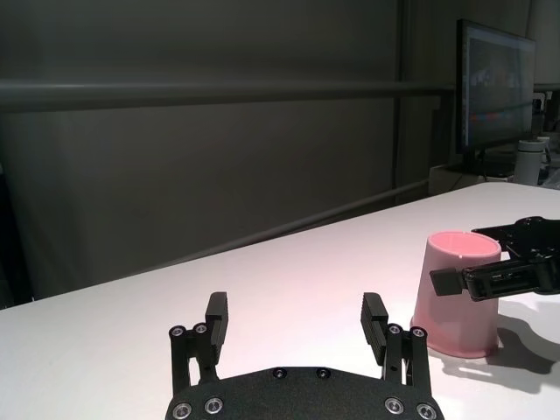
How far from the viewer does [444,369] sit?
10.05 inches

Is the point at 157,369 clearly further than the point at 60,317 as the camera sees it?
No

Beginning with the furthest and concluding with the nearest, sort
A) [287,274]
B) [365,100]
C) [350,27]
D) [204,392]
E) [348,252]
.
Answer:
[365,100], [350,27], [348,252], [287,274], [204,392]

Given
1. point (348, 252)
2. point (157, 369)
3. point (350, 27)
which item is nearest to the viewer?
point (157, 369)

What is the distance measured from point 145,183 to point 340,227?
1.715 ft

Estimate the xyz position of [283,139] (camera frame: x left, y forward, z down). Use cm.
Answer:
(-1.9, 108.6, -22.1)

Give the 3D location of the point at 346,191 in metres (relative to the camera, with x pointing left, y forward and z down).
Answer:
(-0.267, 1.331, -0.071)

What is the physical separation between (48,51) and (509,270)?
0.837m

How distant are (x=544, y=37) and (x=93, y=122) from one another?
107.49 inches

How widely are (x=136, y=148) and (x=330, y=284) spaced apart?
623 mm

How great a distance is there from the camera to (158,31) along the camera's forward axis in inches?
31.48

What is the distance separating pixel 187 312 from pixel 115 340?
6.8 centimetres

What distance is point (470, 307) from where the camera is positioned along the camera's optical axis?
25.7 centimetres

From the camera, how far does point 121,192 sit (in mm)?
810

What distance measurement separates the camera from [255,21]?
0.955m

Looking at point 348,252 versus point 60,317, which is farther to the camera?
point 348,252

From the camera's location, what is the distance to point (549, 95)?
7.359 feet

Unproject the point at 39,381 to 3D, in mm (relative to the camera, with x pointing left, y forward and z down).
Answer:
(181, 259, 131)

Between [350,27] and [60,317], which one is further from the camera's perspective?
[350,27]

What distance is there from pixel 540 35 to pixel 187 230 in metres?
2.539

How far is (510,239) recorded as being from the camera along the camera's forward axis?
256 mm

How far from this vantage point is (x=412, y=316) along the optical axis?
1.050ft

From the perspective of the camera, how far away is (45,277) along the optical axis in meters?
0.760
